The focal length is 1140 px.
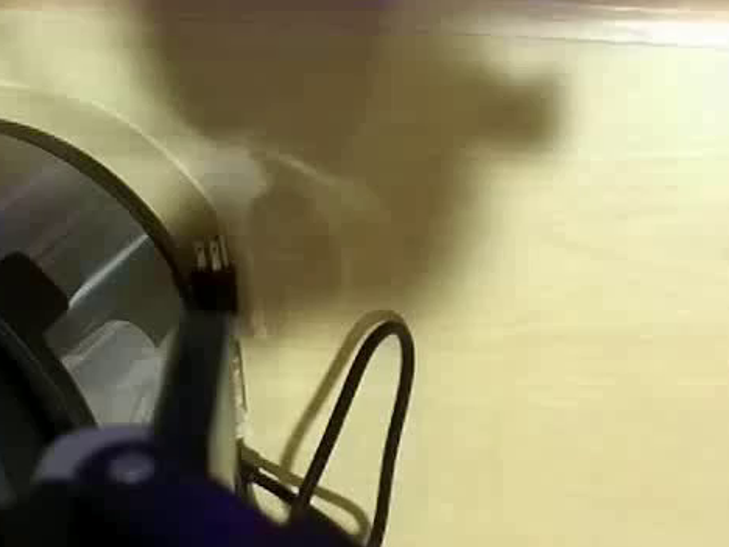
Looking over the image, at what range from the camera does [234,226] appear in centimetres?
66.1

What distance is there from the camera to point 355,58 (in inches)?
24.18

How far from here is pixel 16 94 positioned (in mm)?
657

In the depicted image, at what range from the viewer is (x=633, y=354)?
2.115 feet

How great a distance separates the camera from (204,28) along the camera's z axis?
24.58 inches

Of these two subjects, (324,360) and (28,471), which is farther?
(324,360)

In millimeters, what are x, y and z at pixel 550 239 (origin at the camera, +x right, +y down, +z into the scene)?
(102, -19, 630)

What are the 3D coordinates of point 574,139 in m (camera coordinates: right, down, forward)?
(0.111, -0.071, 0.609)

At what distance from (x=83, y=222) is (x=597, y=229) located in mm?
273

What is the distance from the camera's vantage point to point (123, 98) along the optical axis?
0.647 metres

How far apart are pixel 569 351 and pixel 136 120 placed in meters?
0.280

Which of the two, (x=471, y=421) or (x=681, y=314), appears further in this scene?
(x=471, y=421)

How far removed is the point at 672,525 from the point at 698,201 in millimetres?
197

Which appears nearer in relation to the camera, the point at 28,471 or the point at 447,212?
the point at 28,471

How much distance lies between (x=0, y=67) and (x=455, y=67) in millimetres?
263

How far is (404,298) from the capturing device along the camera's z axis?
658 millimetres

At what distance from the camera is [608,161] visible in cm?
61.0

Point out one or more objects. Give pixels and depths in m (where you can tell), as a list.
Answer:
- plug (211, 281): 0.654 m
- cord (404, 390)
